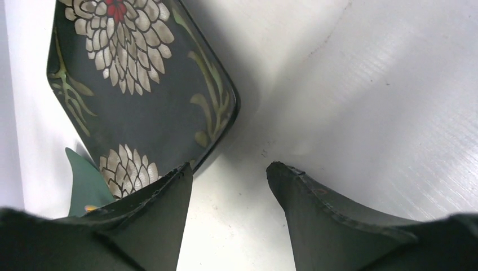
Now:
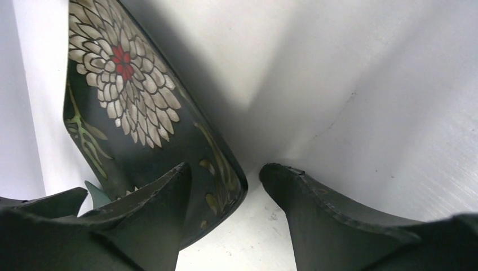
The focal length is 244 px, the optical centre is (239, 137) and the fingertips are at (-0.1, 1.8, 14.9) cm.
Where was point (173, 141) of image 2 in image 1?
[163, 82]
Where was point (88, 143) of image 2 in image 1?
[72, 100]
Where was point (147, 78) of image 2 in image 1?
[140, 15]
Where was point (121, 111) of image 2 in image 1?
[110, 59]
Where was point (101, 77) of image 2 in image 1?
[90, 23]
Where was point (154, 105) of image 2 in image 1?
[146, 45]
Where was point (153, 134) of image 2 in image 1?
[142, 78]
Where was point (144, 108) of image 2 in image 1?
[134, 51]
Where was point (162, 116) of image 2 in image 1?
[154, 55]
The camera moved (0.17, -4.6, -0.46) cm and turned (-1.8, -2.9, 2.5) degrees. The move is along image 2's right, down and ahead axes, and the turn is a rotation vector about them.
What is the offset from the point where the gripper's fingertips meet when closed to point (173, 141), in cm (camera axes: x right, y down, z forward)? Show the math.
Same point in image 1: (163, 82)
Lens distortion: small
Without the rotation = (163, 82) rotated by (1.8, 2.9, -2.5) degrees = (173, 78)
Shift in y = 78 - 141 = -63 px
Pixels from centre = 78 - 137 = -59 px
Depth = (focal length * move down - pixels from centre * move ahead) / shift = (244 * (-4.6) - (-59) * (-0.46)) / (-63) = (-1122.4 - 27.14) / (-63) = -1149.54 / (-63) = 18.2 cm
Right of the camera = (x - centre x) * depth / focal length = (173 - 239) * 18.2 / 244 = -4.9 cm
Down from the camera = (y - centre y) * depth / focal length = (141 - 137) * 18.2 / 244 = 0.3 cm
Offset = (right, down, depth) - fingertips = (-4.9, 0.3, 18.2) - (-0.1, 1.8, 14.9) = (-4.8, -1.5, 3.3) cm
Between the fingers? no
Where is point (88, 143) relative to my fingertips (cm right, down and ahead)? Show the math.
Same point in image 1: (72, 100)
Lens distortion: small
Without the rotation = (72, 100) rotated by (1.8, 2.9, -2.5) degrees = (87, 100)
Shift in y = 100 - 143 = -43 px
Pixels from centre = 100 - 137 = -37 px
Depth = (focal length * move down - pixels from centre * move ahead) / shift = (244 * (-4.6) - (-37) * (-0.46)) / (-43) = (-1122.4 - 17.02) / (-43) = -1139.42 / (-43) = 26.5 cm
Right of the camera = (x - centre x) * depth / focal length = (88 - 239) * 26.5 / 244 = -16.4 cm
Down from the camera = (y - centre y) * depth / focal length = (143 - 137) * 26.5 / 244 = 0.7 cm
Offset = (right, down, depth) - fingertips = (-16.4, 0.7, 26.5) - (-0.1, 1.8, 14.9) = (-16.3, -1.1, 11.6) cm
Between the fingers? no
